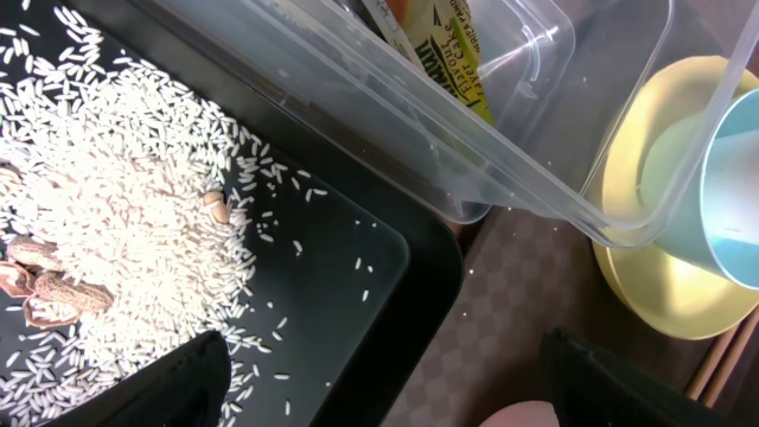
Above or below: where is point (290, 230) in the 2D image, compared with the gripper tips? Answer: above
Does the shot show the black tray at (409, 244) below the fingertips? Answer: no
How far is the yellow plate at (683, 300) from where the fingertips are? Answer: 10.8 in
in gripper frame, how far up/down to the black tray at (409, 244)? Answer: 1.3 in down
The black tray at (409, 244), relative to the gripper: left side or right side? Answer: right
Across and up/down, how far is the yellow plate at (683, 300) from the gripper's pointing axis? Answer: 8.4 in to the right, then 4.0 in down
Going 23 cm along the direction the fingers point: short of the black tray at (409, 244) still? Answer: no
